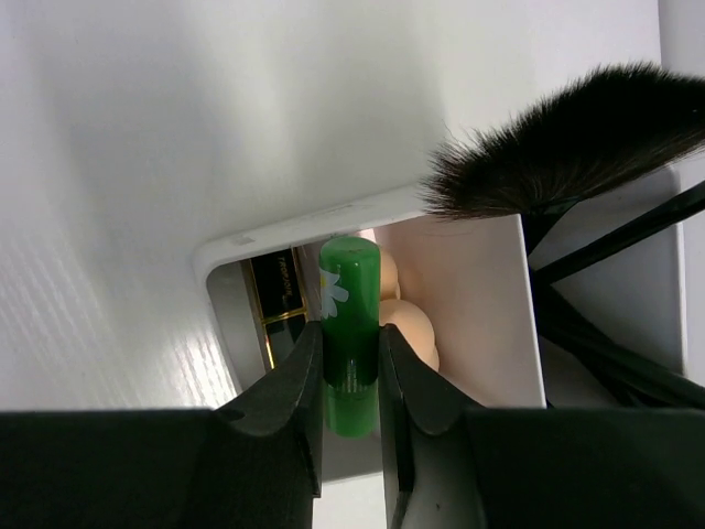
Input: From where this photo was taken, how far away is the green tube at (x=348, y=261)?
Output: Roughly 5in from the viewpoint.
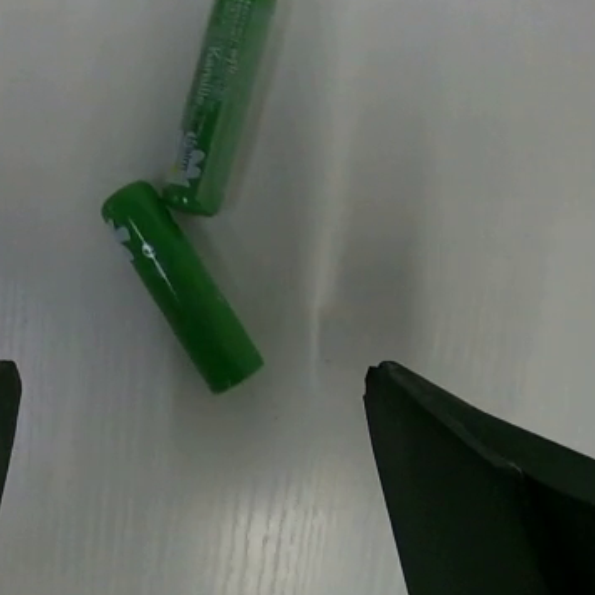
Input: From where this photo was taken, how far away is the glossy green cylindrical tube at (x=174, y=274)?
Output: Roughly 8in from the viewpoint.
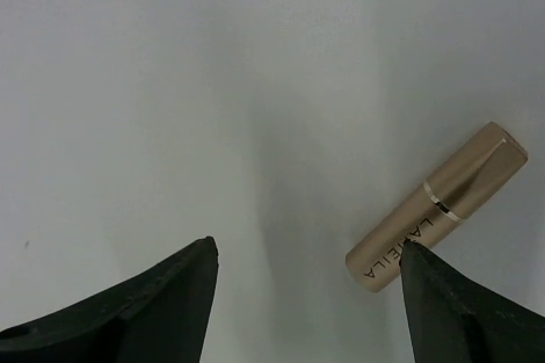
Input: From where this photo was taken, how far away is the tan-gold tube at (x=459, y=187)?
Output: Roughly 6in from the viewpoint.
